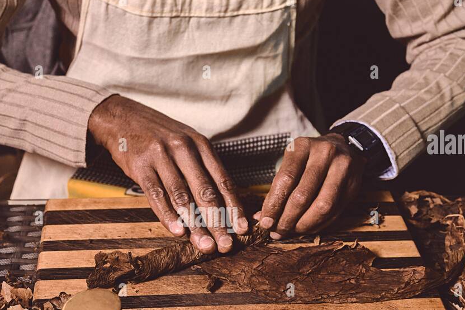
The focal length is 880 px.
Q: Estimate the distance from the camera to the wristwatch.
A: 933 mm
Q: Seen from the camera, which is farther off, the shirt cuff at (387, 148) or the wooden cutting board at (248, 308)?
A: the shirt cuff
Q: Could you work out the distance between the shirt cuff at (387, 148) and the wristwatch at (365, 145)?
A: 24 mm
